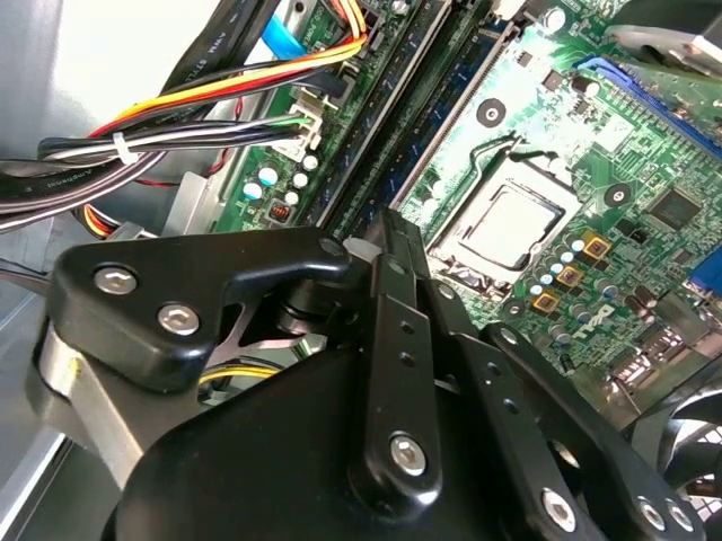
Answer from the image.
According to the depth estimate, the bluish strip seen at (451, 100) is 160 millimeters from the camera.
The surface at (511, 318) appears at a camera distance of 241 millimeters.
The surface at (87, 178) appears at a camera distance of 134 millimeters.
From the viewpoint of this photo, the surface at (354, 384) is 84 millimeters away.
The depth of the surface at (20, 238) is 148 millimeters.
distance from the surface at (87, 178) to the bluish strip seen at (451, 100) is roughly 123 millimeters
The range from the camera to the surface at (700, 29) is 110 millimeters.
